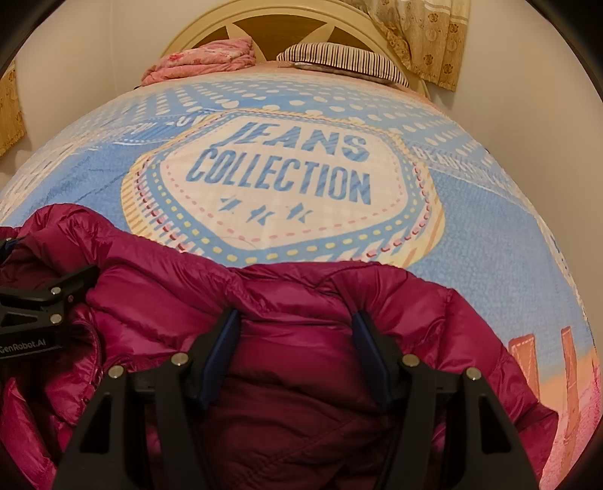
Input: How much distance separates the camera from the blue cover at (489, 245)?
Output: about 170 mm
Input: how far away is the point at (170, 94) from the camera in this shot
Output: about 465 mm
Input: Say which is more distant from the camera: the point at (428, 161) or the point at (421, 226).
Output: the point at (428, 161)
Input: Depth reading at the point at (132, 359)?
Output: about 85 mm
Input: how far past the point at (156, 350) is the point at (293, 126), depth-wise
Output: about 186 mm
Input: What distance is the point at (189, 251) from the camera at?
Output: about 141 mm
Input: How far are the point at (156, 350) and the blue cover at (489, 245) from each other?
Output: about 280 mm
